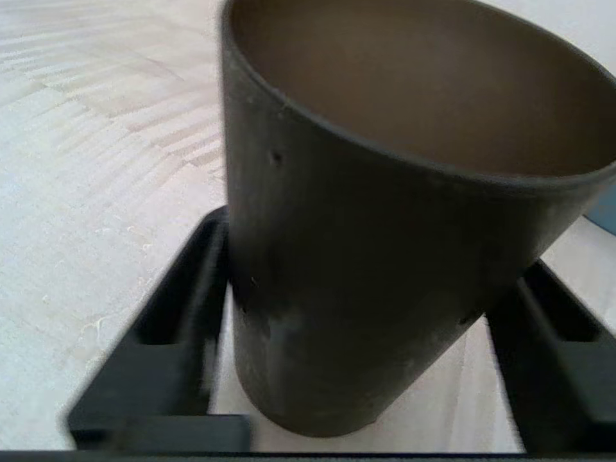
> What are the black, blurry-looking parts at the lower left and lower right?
They look like the two fingers of the gripper.
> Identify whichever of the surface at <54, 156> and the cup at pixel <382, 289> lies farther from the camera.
The surface at <54, 156>.
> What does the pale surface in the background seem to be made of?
Possibly light-coloured wood.
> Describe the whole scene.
A dark, brownish cup-shaped container with an open top fills much of the view, between two black gripper fingers. Behind it is a pale surface with faint line markings. A bit of something blue shows at the right edge.
